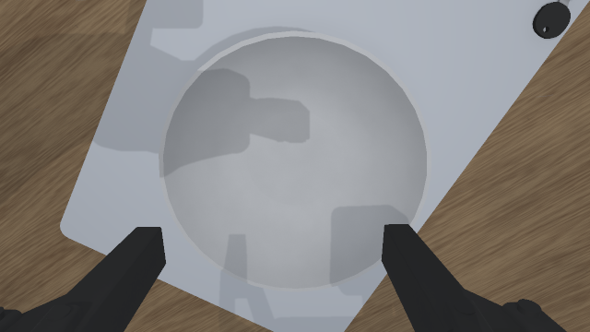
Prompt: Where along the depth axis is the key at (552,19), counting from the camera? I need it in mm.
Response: 234 mm

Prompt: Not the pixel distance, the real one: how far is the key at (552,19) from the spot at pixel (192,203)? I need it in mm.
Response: 289 mm

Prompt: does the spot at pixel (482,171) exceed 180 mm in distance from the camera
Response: Yes

